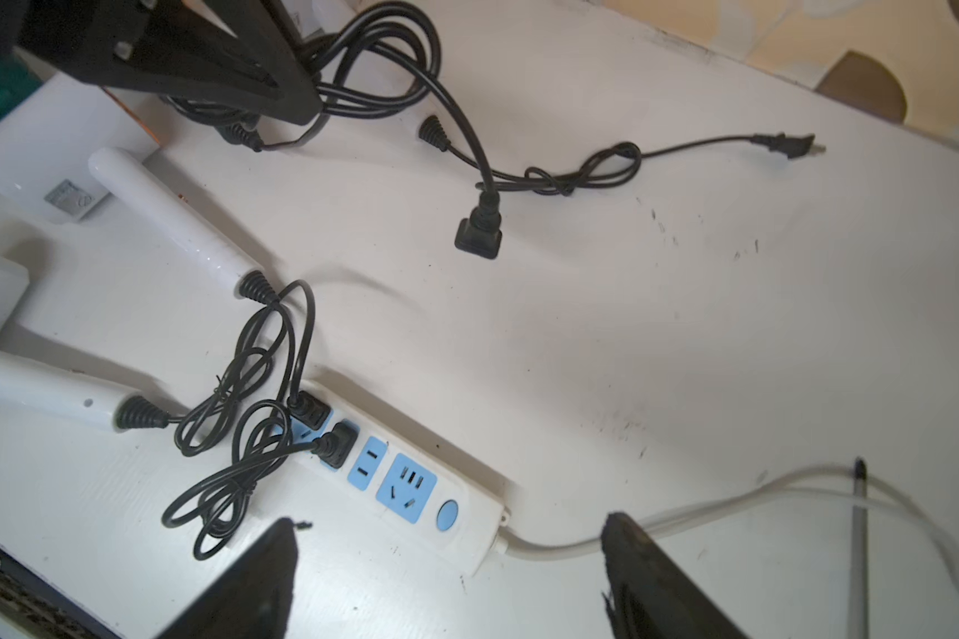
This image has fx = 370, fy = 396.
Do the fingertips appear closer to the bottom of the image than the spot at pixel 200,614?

No

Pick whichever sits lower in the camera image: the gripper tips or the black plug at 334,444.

The gripper tips

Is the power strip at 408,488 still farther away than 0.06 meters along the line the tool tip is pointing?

Yes

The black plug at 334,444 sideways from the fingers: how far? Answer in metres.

Left by 0.078 meters

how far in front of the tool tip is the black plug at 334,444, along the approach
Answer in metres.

0.140 meters

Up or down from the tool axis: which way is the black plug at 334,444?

Down

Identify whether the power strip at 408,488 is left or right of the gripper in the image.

Left

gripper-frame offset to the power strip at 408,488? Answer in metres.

Left by 0.026 meters; down by 0.127 meters; forward by 0.129 meters

